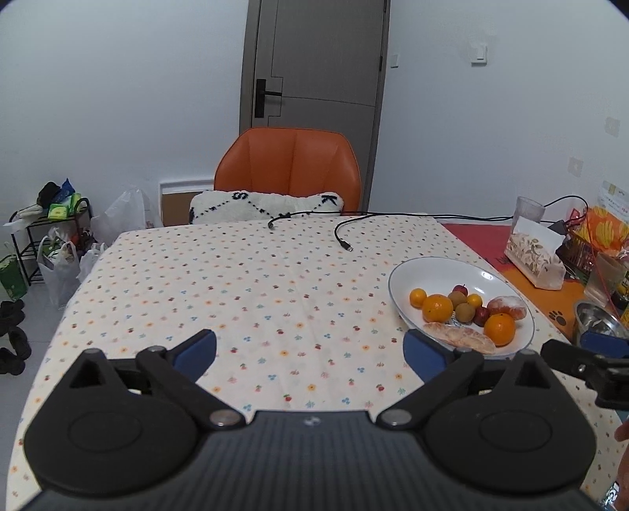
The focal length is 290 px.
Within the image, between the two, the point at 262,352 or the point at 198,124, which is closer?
the point at 262,352

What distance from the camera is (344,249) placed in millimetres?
505

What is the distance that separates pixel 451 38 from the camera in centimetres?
95.6

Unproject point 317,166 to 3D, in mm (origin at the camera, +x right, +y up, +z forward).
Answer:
(17, 318, 927)

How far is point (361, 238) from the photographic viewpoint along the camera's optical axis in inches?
21.66

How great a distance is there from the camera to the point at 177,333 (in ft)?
0.973

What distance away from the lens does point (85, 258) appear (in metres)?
1.153

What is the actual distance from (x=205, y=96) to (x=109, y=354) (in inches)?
62.71

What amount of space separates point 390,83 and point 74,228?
2.129m

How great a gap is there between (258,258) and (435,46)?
4.695ft

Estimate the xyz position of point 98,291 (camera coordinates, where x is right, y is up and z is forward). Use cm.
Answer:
(-30.7, -4.1, 33.9)

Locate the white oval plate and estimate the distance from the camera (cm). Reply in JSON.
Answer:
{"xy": [432, 271], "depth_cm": 40.9}

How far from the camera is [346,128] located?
1.705 meters

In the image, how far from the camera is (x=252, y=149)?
915mm

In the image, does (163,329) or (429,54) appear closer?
(163,329)

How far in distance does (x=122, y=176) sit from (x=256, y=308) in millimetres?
1649

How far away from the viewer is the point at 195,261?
1.427 feet

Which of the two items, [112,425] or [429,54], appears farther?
[429,54]
